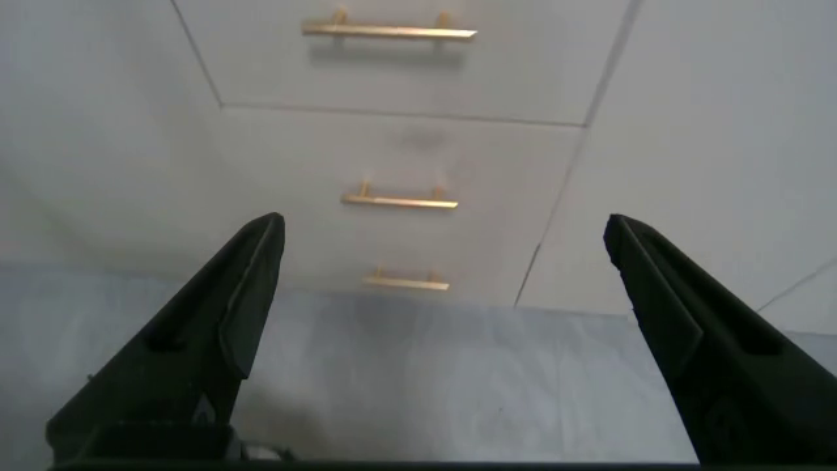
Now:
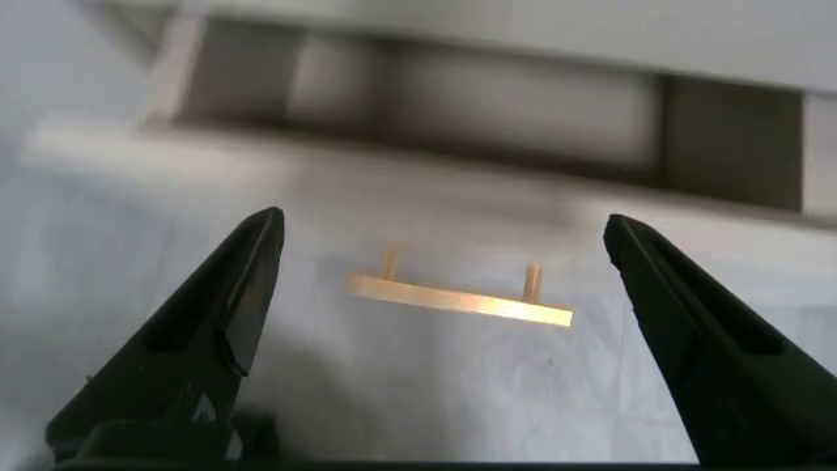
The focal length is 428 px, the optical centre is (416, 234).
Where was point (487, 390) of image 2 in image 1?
[448, 435]
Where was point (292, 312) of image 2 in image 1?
[284, 374]
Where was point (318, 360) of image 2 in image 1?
[302, 416]
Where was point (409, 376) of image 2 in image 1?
[381, 425]
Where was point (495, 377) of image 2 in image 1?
[454, 422]
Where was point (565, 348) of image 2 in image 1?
[512, 397]
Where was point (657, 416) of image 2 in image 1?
[600, 457]
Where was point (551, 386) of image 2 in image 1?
[504, 431]
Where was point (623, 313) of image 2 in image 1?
[556, 364]
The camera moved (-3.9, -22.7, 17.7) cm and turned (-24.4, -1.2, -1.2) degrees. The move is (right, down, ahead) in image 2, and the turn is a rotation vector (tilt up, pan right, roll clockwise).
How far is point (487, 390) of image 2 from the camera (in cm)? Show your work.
In image 1: (448, 435)
Lens distortion: small
Corrected for the turn = (448, 435) rotated by (24.4, 1.2, 1.2) degrees = (452, 240)
Shift in y = 240 - 390 = -150 px
Pixels from centre = 240 - 234 = 6 px
Depth = (focal length * move down - pixels from centre * move ahead) / shift = (428 * (-22.7) - 6 * 17.7) / (-150) = (-9715.6 - 106.2) / (-150) = -9821.8 / (-150) = 65.5 cm
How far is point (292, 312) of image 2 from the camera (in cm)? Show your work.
In image 1: (284, 374)
Lens distortion: small
Corrected for the turn = (284, 374) rotated by (24.4, 1.2, 1.2) degrees = (298, 184)
Shift in y = 184 - 312 = -128 px
Pixels from centre = 184 - 234 = -50 px
Depth = (focal length * move down - pixels from centre * move ahead) / shift = (428 * (-22.7) - (-50) * 17.7) / (-128) = (-9715.6 - (-885)) / (-128) = -8830.6 / (-128) = 69.0 cm
